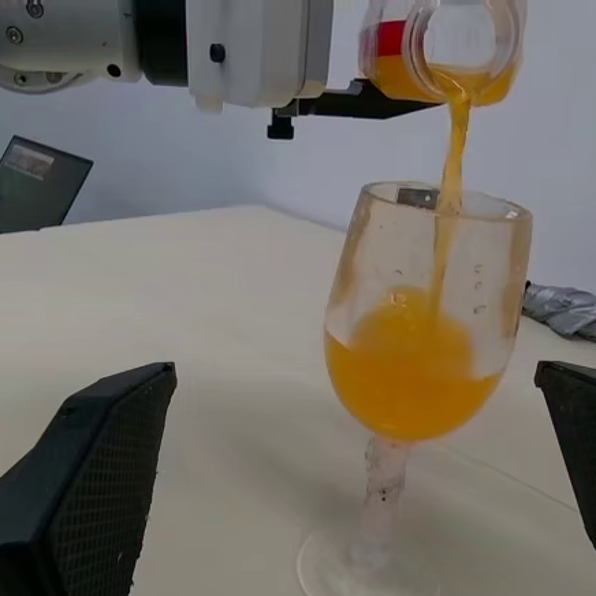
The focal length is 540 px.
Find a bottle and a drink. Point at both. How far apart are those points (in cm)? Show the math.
Bottle: at (423, 47), depth ≈ 18.5 cm
Drink: at (405, 379), depth ≈ 19.2 cm
Difference in the image plane ≈ 11.6 cm
Depth difference = 19.2 - 18.5 = 0.7 cm
Straight-line distance = √(difference in the image plane² + depth difference²) = √(11.6² + 0.7²) = 11.6 cm
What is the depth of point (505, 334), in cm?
20.0
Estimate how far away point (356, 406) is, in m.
0.210
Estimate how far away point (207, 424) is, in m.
0.335
